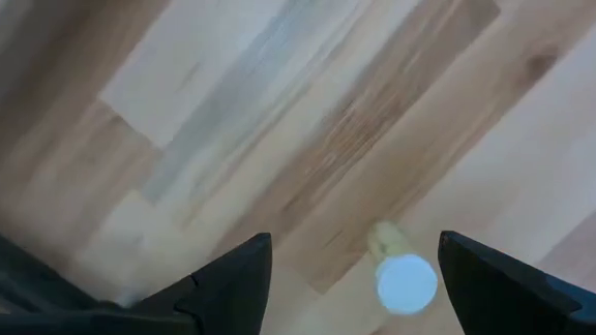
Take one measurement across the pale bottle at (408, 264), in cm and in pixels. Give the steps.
True size ≈ 2.3 cm
Edges: (375, 271), (427, 261)
Apparent size = √((427 - 375)² + (271 - 261)²) = 53 px
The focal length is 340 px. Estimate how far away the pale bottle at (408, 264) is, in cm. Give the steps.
Depth = focal length · true size / apparent size = 340 · 2.3 / 53 = 14.8 cm
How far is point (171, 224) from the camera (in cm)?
20.0
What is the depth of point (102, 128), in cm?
18.2
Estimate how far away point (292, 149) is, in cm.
19.3
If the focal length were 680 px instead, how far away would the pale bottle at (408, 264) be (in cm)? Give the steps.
Depth = focal length · true size / apparent size = 680 · 2.3 / 53 = 29.5 cm
